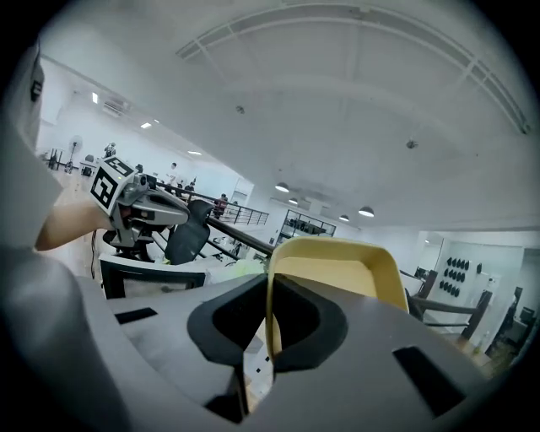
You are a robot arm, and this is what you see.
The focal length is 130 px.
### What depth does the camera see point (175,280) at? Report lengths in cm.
About 34.8 centimetres.

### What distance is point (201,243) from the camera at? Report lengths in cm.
About 86.2 centimetres.

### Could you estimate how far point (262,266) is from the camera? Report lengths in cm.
About 39.7 centimetres.

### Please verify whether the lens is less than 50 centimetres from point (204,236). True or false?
False.

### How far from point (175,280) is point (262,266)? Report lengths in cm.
About 30.7 centimetres.

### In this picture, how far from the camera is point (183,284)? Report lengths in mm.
About 370 millimetres.

